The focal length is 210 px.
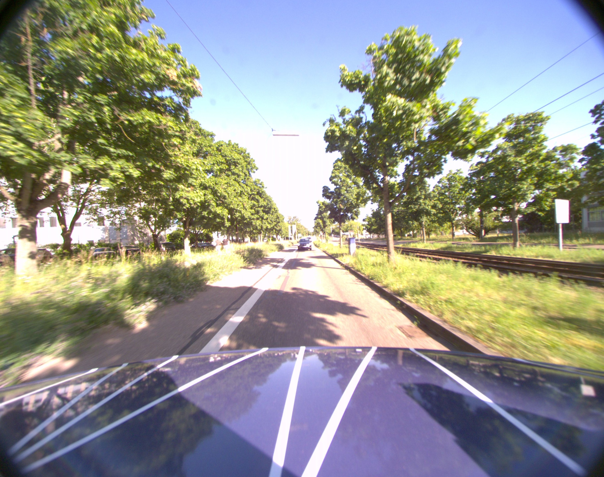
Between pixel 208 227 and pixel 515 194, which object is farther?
pixel 208 227

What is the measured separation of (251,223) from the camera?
35397 mm

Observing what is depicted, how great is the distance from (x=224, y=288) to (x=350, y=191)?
48.1ft

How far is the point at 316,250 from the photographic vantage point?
27.1 meters

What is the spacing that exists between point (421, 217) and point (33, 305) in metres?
29.2

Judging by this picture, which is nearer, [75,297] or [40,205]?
[75,297]

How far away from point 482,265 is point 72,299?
622 inches

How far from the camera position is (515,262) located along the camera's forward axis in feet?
39.0

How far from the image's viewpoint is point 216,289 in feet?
24.0

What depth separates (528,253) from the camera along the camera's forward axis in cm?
1312

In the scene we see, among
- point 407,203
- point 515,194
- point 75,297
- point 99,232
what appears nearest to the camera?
point 75,297

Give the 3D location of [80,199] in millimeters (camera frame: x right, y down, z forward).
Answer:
(-17909, -3308, 17048)

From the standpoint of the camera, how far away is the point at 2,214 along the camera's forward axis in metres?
16.7

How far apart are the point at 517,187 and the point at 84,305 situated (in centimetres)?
2063

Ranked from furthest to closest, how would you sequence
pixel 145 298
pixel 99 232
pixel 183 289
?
pixel 99 232, pixel 183 289, pixel 145 298

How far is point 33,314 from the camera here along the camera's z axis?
306 cm

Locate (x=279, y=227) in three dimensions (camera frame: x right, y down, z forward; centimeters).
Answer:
(-626, -354, 5733)

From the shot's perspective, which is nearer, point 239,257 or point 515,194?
point 239,257

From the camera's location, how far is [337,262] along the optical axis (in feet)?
44.7

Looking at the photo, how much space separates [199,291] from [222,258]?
4071mm

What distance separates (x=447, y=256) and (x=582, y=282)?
891 centimetres

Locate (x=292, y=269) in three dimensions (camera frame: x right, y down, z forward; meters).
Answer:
(-0.58, 1.56, 11.48)

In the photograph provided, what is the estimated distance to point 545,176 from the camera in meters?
13.3
